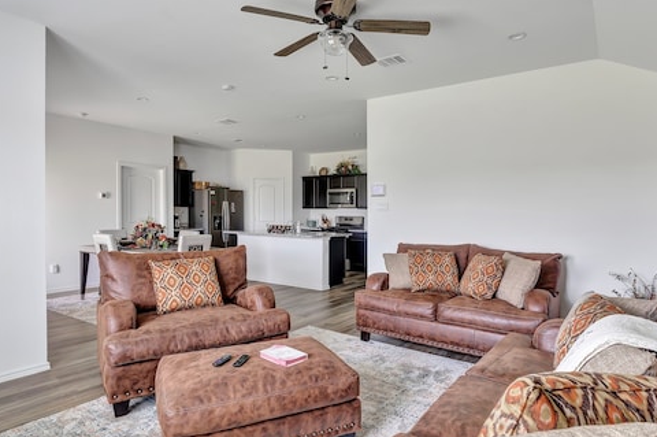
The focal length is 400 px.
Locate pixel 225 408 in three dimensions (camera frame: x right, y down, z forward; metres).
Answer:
(-0.45, 0.83, 1.84)

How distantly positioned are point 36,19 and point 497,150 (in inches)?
170

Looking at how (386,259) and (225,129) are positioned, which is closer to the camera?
(386,259)

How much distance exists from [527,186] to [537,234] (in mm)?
501

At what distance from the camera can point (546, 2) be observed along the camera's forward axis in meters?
2.62

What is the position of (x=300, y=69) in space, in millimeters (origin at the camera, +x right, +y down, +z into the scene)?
(-280, -1519, 4011)

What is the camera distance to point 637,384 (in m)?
0.95

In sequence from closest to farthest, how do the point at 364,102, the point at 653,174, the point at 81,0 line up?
1. the point at 81,0
2. the point at 653,174
3. the point at 364,102

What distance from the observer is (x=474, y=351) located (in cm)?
327

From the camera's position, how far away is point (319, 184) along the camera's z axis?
9634 millimetres

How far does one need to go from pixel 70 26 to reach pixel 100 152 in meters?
3.88

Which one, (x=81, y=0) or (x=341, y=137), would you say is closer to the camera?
(x=81, y=0)

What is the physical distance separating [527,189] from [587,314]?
262cm

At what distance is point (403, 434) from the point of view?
144 cm

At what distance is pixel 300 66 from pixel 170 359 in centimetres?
288

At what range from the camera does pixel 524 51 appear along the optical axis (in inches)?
137

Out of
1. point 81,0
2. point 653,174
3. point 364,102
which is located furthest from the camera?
point 364,102

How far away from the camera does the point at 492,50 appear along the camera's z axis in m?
3.47

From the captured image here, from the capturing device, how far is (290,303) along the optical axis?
5.45 metres

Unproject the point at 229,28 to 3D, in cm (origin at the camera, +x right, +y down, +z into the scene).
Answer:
(-77, -150, 310)

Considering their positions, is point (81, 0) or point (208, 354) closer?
point (208, 354)

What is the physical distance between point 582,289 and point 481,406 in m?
2.89

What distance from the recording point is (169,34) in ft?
10.7
